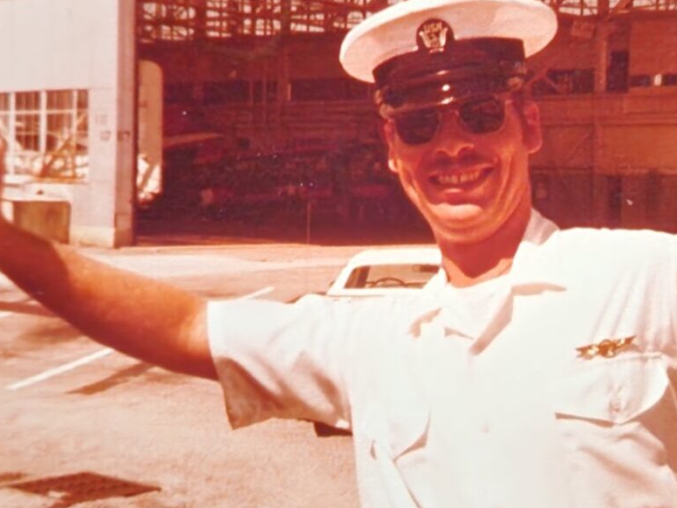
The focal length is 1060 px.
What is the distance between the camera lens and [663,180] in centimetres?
1909

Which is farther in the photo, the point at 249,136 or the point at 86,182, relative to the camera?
the point at 249,136

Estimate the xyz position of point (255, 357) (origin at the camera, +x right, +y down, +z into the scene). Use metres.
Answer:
(-0.10, 0.13, 1.32)

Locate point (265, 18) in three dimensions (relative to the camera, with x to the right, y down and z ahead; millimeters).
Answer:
(-1126, -3637, 16412)

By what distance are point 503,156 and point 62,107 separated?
1.97 metres

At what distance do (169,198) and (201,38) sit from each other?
774cm

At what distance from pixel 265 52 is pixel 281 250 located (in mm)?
11073

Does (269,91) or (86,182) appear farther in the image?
(269,91)

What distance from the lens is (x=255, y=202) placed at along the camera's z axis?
19.4m

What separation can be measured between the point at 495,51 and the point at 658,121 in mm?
22889

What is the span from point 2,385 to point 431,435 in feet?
17.0

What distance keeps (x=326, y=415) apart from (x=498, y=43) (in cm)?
53

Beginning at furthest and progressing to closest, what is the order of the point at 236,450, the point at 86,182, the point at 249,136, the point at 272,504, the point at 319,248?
the point at 249,136, the point at 319,248, the point at 236,450, the point at 272,504, the point at 86,182

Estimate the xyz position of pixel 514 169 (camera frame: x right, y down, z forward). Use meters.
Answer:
(0.21, -0.10, 1.29)

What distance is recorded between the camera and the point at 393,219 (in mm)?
18793

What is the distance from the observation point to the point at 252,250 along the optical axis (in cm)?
921

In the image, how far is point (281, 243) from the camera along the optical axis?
11.7 m

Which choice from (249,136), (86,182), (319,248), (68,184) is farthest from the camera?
(249,136)

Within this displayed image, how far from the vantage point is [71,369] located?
21.3 feet

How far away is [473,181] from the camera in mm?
1268

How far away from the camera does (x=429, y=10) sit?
1310 mm

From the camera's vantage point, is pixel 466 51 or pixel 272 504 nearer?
pixel 466 51

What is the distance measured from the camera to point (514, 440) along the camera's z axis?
48.8 inches
